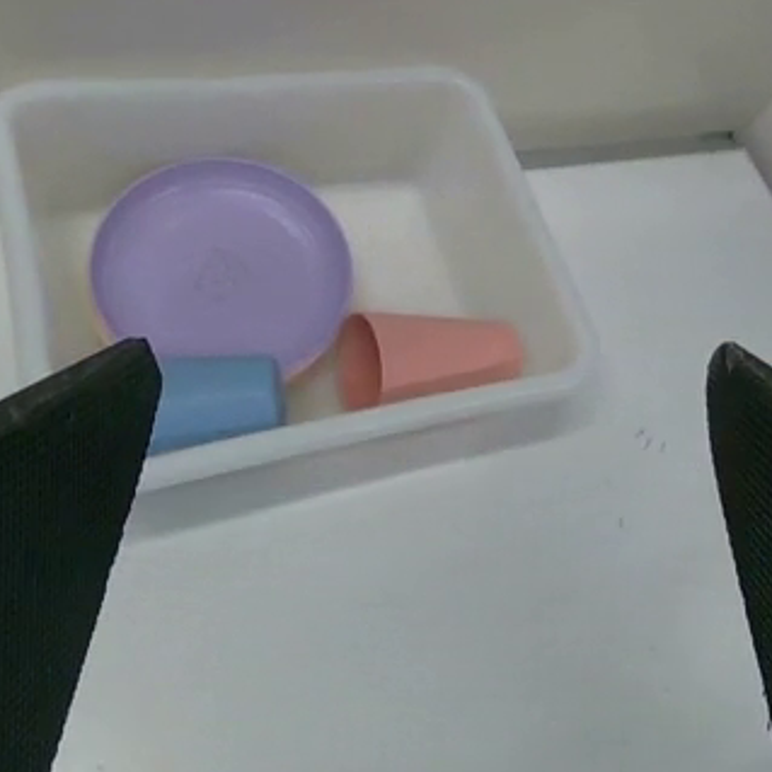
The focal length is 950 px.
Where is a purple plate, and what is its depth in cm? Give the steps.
Position in the image: (219, 260)
Edge pixels: (96, 239), (351, 283)
Size in pixels = sqrt((351 - 96)^2 + (283 - 239)^2) = 259 px
Physical size ≈ 20.0 cm
Depth = focal length * physical size / size in pixels = 950 * 20.0 / 259 = 73.4 cm
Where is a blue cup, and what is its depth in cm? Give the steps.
Position in the image: (214, 400)
Edge pixels: (213, 359), (217, 439)
Size in pixels = sqrt((217 - 213)^2 + (439 - 359)^2) = 80 px
Physical size ≈ 5.4 cm
Depth = focal length * physical size / size in pixels = 950 * 5.4 / 80 = 64.1 cm
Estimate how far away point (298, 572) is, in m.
0.68
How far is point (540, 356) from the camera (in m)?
0.75
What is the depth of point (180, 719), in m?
0.60
